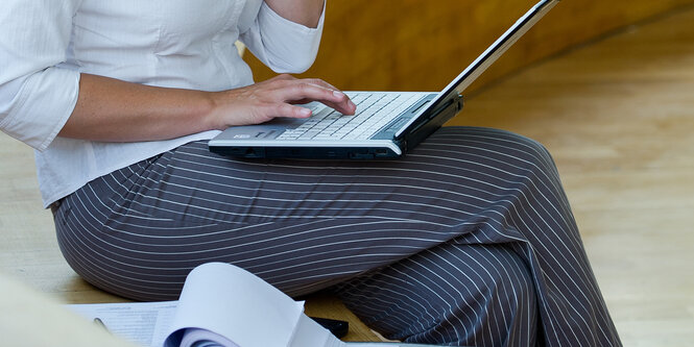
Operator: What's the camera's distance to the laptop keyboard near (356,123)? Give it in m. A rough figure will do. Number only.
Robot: 1.58
